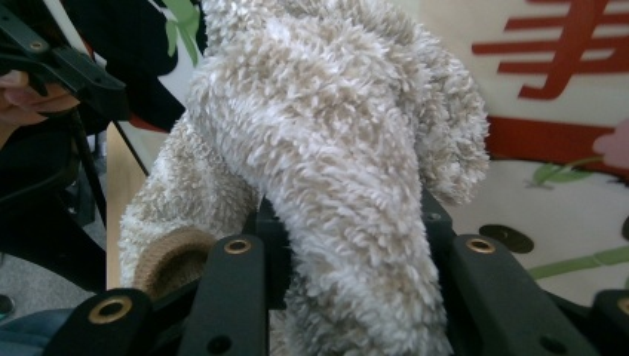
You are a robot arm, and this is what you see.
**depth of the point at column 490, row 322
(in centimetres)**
~5.3 cm.

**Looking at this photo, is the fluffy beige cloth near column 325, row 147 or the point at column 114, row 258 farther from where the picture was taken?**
The point at column 114, row 258.

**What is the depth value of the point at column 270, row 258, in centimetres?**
~8.0 cm.

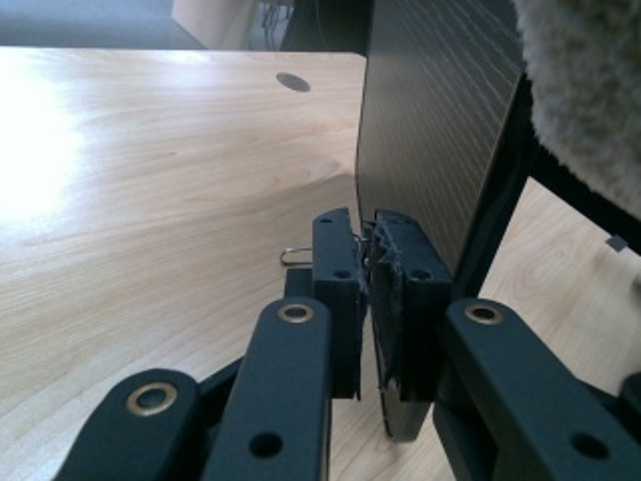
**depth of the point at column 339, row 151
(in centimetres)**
~49.4 cm.

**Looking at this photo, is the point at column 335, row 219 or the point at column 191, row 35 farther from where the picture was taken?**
The point at column 191, row 35.

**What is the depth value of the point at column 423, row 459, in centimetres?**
~26.0 cm.

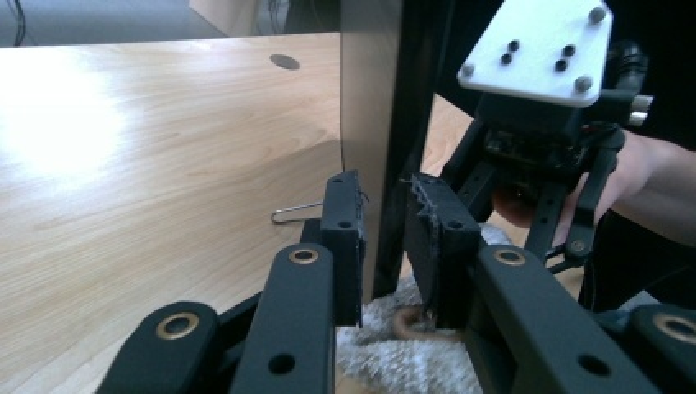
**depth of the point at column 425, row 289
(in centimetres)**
~8.7 cm.

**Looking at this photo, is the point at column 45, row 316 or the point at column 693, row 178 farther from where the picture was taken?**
The point at column 693, row 178.

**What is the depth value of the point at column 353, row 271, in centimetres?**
~8.1 cm.

